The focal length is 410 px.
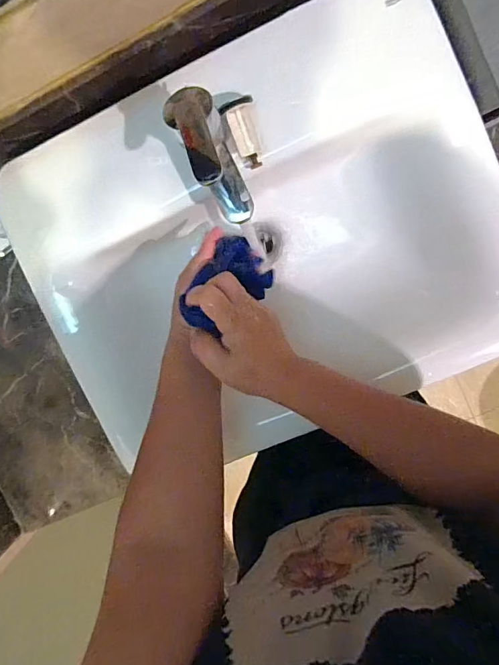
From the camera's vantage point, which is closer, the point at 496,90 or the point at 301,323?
the point at 496,90

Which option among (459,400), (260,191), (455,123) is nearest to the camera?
(455,123)

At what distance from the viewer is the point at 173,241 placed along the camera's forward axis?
553mm

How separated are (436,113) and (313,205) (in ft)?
0.585

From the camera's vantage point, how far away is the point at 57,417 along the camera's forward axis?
2.075 ft

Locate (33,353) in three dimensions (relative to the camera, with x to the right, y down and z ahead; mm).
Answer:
(-324, 27, 619)

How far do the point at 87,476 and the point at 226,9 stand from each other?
65.3 cm

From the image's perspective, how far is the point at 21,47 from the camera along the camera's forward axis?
375 mm

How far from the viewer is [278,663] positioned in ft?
0.768

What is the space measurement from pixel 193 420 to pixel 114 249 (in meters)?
0.232

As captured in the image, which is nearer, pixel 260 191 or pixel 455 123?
pixel 455 123

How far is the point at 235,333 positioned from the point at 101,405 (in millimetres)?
232

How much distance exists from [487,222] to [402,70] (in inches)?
7.48

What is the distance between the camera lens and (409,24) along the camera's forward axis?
1.327 ft

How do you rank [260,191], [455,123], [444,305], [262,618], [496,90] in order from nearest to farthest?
[262,618]
[496,90]
[455,123]
[444,305]
[260,191]

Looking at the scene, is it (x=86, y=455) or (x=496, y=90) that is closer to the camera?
(x=496, y=90)

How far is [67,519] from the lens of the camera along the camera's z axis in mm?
657

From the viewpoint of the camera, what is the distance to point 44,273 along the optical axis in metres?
0.490

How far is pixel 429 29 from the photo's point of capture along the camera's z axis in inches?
15.92

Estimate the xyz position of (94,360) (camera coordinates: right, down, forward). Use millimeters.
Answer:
(-196, 32, 522)

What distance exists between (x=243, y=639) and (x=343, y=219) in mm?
456

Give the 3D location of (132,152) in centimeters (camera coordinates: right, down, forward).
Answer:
(-13.2, -20.6, 45.0)

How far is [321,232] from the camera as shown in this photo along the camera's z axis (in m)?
0.559
